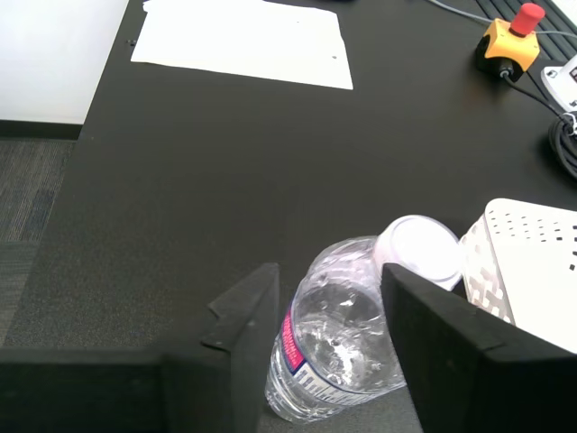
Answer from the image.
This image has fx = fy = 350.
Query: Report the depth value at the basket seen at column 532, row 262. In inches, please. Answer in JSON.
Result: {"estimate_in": 14.5}
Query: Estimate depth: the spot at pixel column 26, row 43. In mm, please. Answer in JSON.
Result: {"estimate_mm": 1145}
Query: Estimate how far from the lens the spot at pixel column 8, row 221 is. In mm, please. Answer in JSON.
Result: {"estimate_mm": 1269}
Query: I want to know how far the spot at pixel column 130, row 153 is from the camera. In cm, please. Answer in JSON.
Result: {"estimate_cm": 36.0}
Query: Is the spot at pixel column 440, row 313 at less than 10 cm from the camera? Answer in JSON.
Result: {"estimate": true}
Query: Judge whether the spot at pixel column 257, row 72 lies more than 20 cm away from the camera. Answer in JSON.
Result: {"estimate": true}
